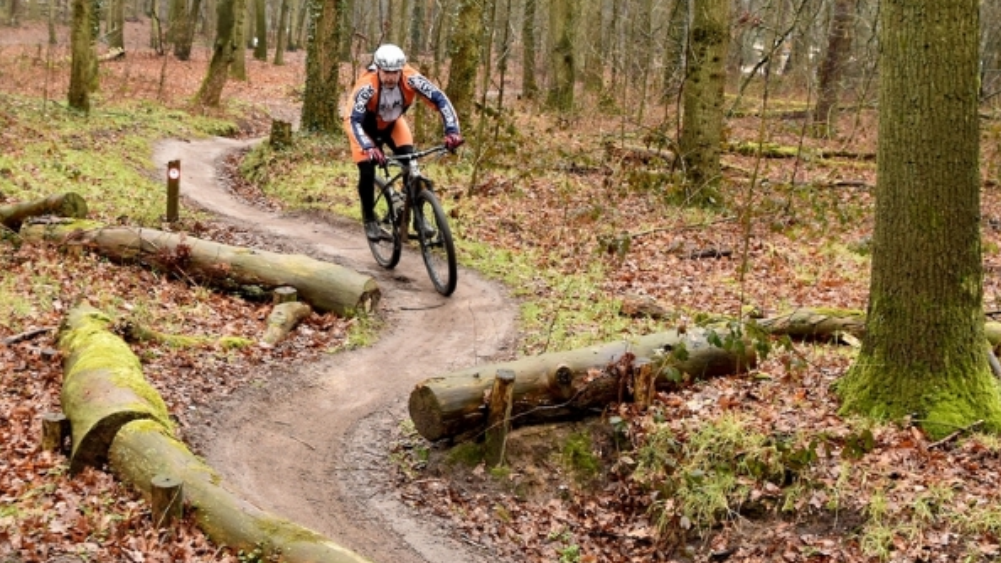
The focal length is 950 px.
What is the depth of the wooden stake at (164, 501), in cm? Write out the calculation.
Endpoints: (165, 476), (166, 526)
Physical size ≈ 28.5 cm
Apparent size = √((166 − 165)² + (526 − 476)²) = 50 px
Depth = focal length × physical size ÷ apparent size = 950 × 28.5 ÷ 50 = 541.5 cm
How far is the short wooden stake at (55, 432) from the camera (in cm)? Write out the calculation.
Endpoints: (55, 412), (55, 452)
Physical size ≈ 26.1 cm
Apparent size = 452 − 412 = 40 px
Depth = focal length × physical size ÷ apparent size = 950 × 26.1 ÷ 40 = 619.9 cm
